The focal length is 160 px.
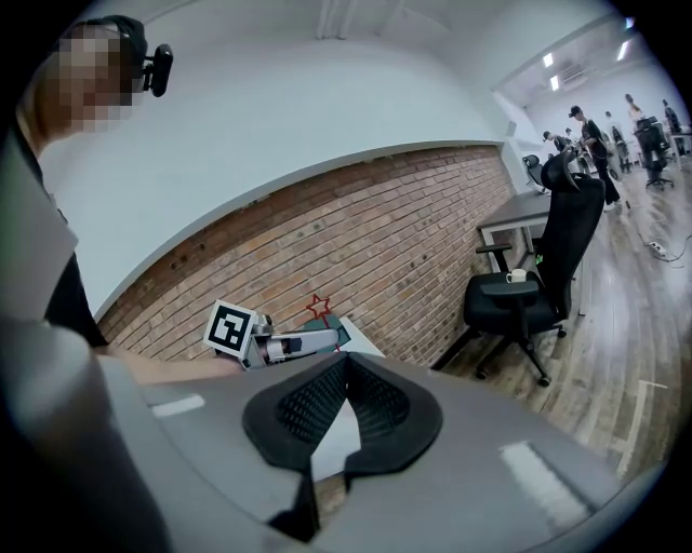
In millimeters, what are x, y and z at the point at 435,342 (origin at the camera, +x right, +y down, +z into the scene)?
(578, 471, 976)

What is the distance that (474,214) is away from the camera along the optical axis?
1.079 m

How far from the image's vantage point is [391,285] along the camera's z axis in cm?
86.7

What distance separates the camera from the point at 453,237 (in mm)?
1003

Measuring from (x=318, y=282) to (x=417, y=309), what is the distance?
0.605 metres

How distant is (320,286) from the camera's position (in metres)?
0.762

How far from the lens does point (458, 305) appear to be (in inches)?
40.57

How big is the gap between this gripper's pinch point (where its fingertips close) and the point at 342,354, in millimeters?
6

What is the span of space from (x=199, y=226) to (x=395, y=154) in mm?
1121

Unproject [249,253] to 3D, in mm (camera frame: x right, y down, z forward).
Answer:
(-453, -90, 669)

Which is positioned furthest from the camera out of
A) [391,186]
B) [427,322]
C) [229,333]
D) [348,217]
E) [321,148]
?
[427,322]

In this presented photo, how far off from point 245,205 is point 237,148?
0.262m

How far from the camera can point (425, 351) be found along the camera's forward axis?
0.955 metres

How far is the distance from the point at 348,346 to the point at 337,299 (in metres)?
0.292

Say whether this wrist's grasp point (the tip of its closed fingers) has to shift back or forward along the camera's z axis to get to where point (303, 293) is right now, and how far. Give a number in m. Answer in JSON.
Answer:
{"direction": "forward", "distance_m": 0.633}

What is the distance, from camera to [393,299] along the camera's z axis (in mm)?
871

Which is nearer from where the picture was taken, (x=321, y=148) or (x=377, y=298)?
(x=321, y=148)

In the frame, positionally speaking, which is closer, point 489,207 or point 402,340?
point 402,340

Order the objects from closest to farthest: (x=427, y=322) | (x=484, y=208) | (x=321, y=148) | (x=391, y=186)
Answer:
(x=321, y=148) < (x=391, y=186) < (x=427, y=322) < (x=484, y=208)

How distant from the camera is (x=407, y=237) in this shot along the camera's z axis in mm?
893

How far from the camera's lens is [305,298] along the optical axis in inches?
29.24

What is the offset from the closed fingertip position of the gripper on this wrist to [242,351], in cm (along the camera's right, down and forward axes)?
(-12.7, 4.6, 6.6)

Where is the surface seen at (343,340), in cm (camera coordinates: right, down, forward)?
(-2.1, 23.5, 54.1)

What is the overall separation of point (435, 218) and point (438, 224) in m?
0.042

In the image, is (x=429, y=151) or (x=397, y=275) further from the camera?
(x=429, y=151)

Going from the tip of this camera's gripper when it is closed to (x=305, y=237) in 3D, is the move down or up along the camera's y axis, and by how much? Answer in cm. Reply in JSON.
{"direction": "up", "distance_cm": 22.3}

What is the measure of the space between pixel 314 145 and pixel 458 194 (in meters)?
1.074
